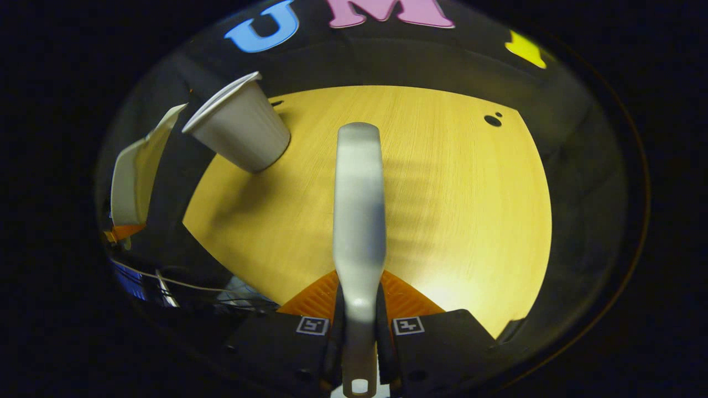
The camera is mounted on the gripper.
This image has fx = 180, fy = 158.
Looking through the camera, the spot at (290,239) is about 0.289 m away.
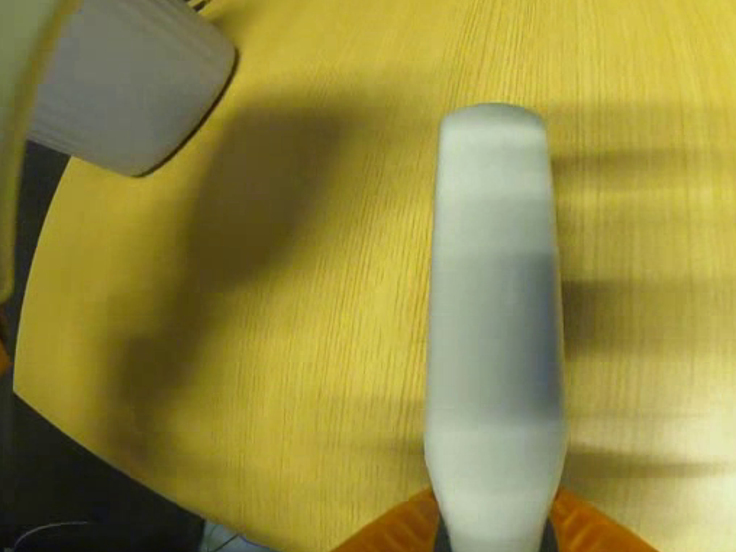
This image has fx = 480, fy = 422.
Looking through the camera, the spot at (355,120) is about 0.260 m away.
